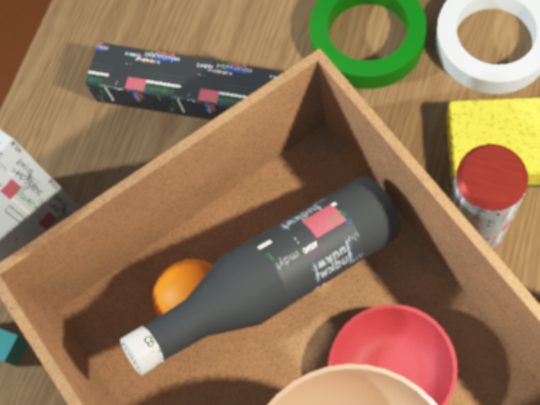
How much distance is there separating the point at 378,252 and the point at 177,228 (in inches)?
7.02

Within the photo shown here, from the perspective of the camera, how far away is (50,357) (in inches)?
23.57

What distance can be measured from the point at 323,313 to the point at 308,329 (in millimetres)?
18

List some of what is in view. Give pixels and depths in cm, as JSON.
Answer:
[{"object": "bottle", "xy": [272, 271], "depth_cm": 62.2}, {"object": "box", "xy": [172, 81], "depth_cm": 75.8}]

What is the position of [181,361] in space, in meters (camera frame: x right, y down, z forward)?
(-0.073, 0.132, 0.705)

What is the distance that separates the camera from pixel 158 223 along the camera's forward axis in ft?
2.352

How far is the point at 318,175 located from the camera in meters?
0.748

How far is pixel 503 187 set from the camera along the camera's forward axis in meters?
0.587

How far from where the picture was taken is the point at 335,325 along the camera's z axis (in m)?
0.700

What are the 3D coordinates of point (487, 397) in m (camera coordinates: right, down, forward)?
(0.177, 0.160, 0.664)

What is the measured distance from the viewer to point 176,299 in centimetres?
65.7

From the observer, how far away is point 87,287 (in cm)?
73.4

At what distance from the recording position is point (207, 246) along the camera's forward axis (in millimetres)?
737
